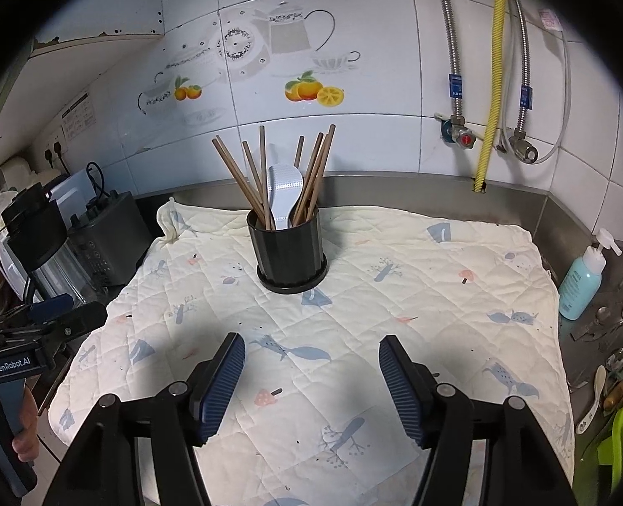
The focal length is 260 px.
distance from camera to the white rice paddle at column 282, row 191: 38 cm.
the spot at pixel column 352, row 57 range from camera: 33 cm.
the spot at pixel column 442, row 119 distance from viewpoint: 36 cm.
